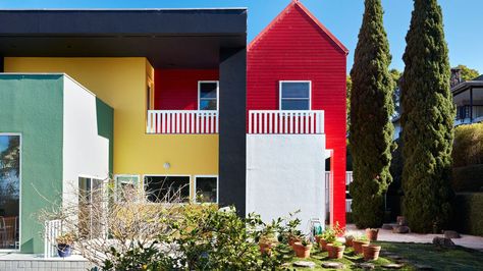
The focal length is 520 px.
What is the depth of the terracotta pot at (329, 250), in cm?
1218.0
